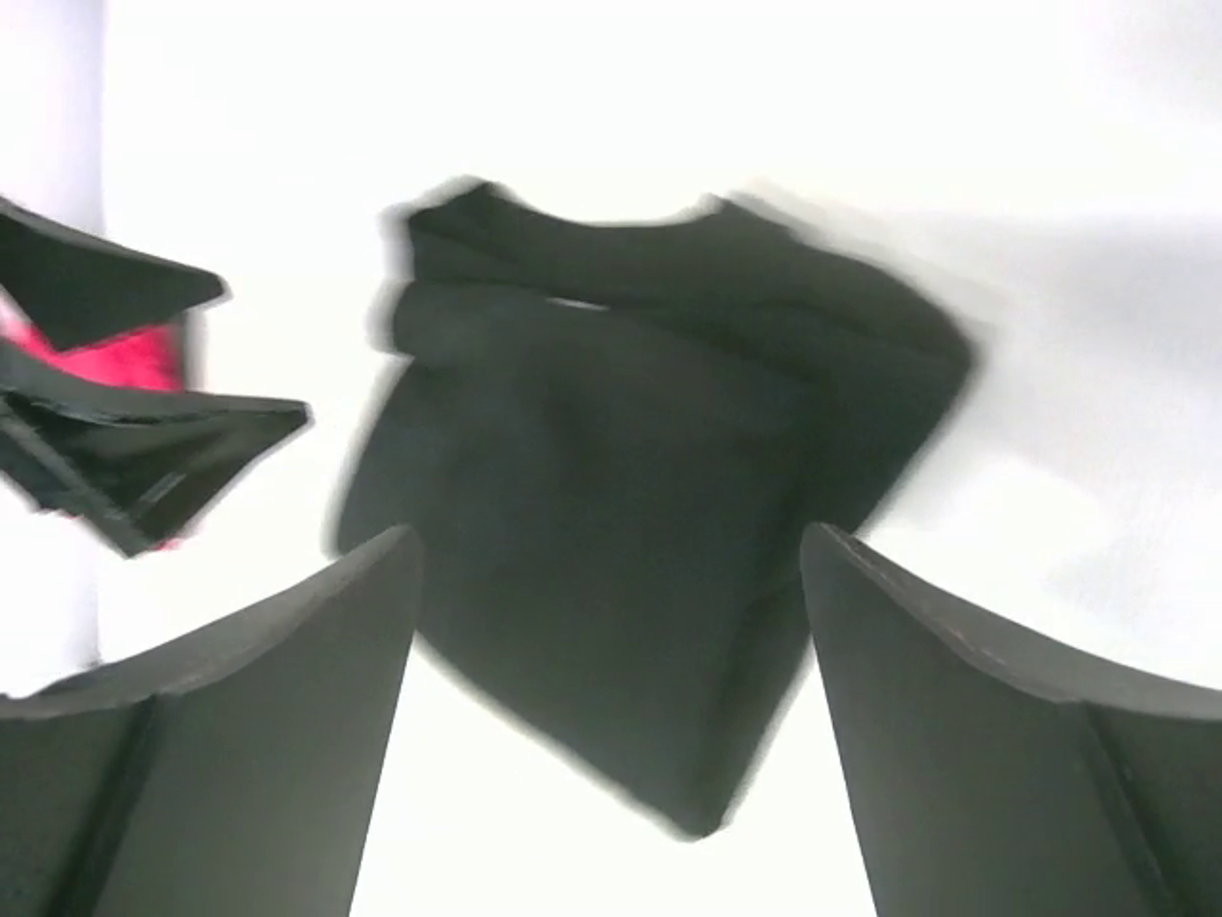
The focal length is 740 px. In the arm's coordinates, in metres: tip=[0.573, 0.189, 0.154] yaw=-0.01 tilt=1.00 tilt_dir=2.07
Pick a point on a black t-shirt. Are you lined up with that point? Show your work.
Black t-shirt: at (613, 469)
Spot straight below the gripper: (853, 483)
Error right in the picture ≈ -0.097 m
Error up in the picture ≈ 0.001 m
Picture right, in the arm's axes = (cos(yaw), sin(yaw)) = (cos(-0.01), sin(-0.01)) = (1.000, -0.010)
Picture up, in the arm's axes = (-sin(yaw), cos(yaw)) = (0.010, 1.000)
Move = error right × picture right + error up × picture up = -0.097 × (1.000, -0.010) + 0.001 × (0.010, 1.000) = (-0.097, 0.002) m
Target = tip + move = (0.573, 0.189) + (-0.097, 0.002) = (0.476, 0.191) m
Distance to move = √((-0.097)² + 0.002²) = 0.097 m
Lined up (within 0.02 m)? 0.097 ≥ 0.02, so no
